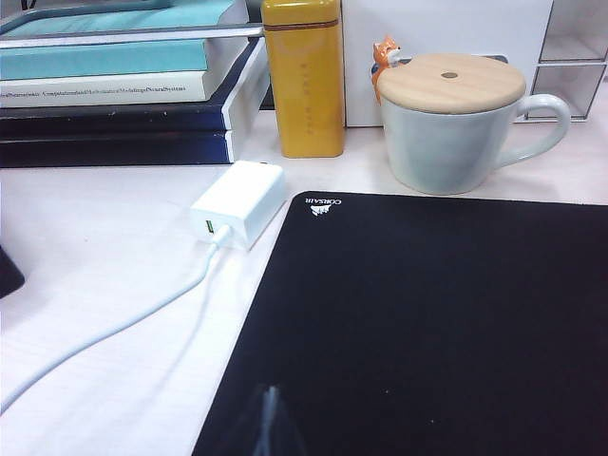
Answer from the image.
What distance separates the mug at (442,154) from the camera (cm)?
About 31 cm.
In gripper-forward terms, how far away is the charger at (243,199) from the tips (cm)?
21 cm or so.
Sideways, where's the mug compared to the fingertips (cm)?
From here, 10 cm to the right.
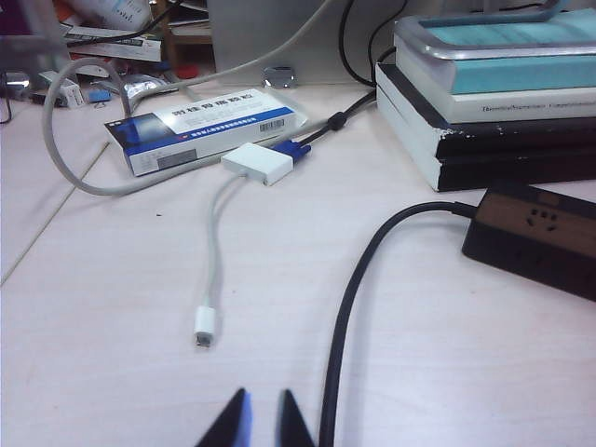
What distance separates the blue connector at (291,148) from the camera (cm)?
About 43 cm.
